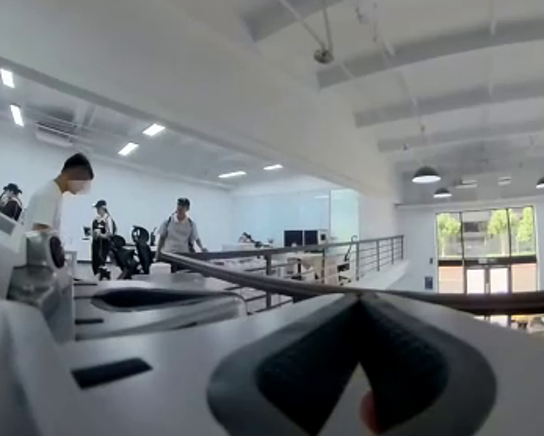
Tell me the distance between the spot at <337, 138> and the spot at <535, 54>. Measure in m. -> about 3.78 metres
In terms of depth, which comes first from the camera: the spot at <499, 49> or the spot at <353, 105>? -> the spot at <499, 49>
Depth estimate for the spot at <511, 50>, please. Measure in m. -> about 1.68 metres
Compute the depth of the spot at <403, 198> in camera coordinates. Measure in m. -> about 6.30 metres
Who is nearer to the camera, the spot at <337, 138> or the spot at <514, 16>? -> the spot at <514, 16>
